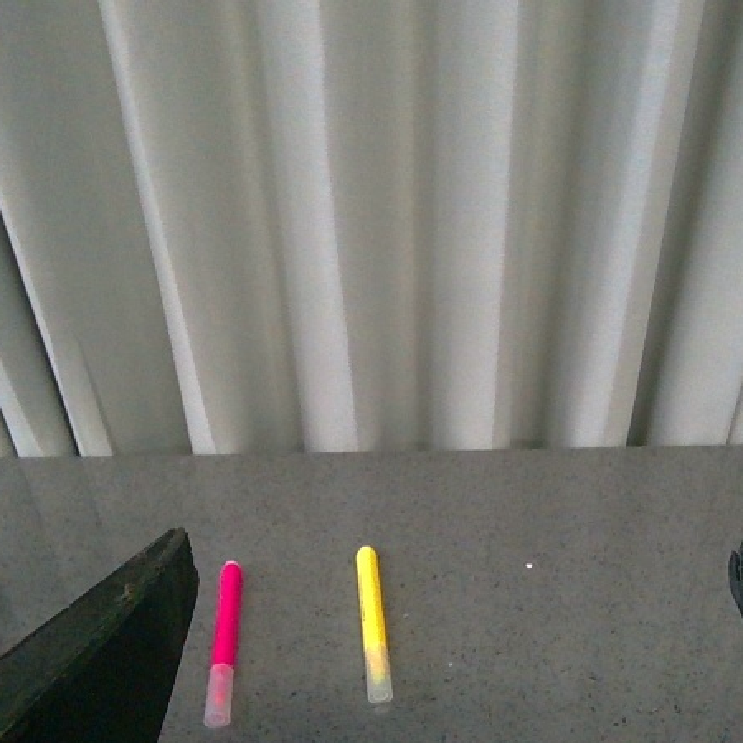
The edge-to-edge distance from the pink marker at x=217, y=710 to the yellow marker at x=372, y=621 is 83 millimetres.
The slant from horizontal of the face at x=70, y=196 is 84 deg.
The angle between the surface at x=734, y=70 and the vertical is 6 deg.
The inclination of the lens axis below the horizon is 25 deg.
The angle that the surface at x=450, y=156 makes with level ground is 88 deg.
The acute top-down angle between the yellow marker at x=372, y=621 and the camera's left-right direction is 86 deg.
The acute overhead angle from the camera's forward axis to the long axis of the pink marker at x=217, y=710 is 5 deg.
